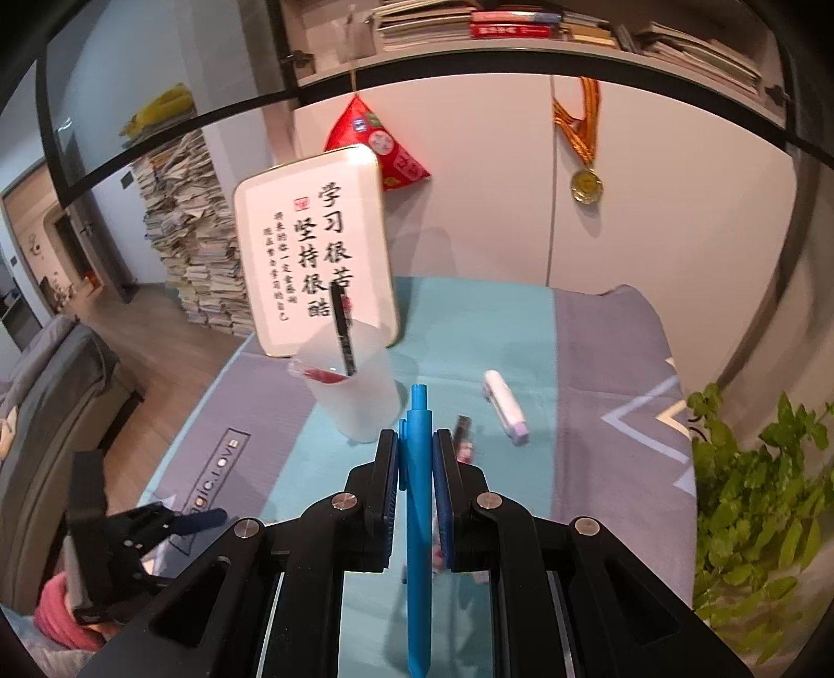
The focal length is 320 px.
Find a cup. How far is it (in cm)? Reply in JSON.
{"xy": [363, 403], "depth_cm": 25.8}
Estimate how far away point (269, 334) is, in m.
0.39
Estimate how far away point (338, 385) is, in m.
0.23
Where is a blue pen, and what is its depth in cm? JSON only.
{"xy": [415, 424], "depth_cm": 12.1}
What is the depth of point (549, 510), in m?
0.23
